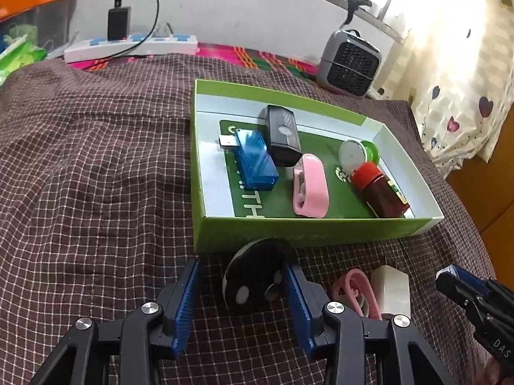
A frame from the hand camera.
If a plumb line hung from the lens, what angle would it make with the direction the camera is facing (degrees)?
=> 43
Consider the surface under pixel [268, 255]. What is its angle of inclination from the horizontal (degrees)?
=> 44
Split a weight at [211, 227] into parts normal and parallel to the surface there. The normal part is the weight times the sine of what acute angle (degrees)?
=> 0
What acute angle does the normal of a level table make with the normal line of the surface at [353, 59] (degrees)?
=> 85
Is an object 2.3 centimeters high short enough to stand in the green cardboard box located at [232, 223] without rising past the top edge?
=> Yes.
